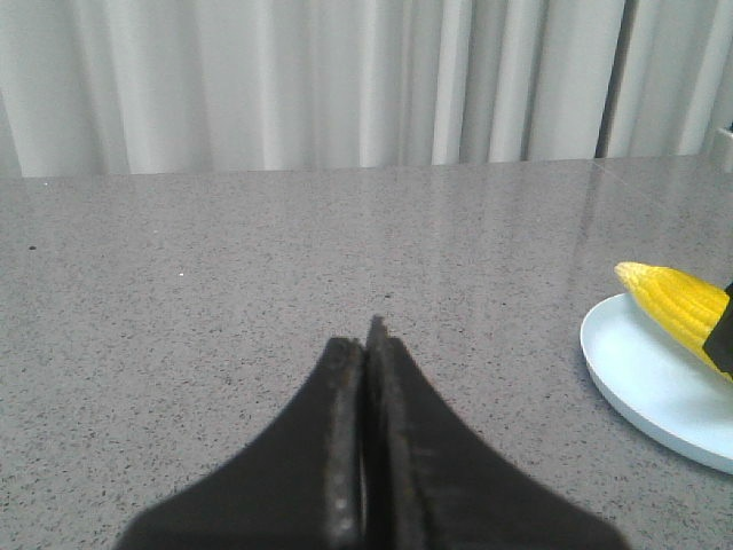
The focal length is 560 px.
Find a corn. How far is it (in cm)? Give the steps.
Location: (685, 304)
Opposite edges: (667, 332), (706, 282)
Apparent size = sqrt((706 - 667)^2 + (332 - 282)^2) = 63 px
Real size ≈ 4.7 cm
Depth = focal length * real size / apparent size = 560 * 4.7 / 63 = 41.8 cm
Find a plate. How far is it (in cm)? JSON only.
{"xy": [649, 378], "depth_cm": 38.7}
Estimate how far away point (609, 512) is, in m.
0.297
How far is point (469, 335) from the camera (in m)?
0.434
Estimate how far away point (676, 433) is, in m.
0.318
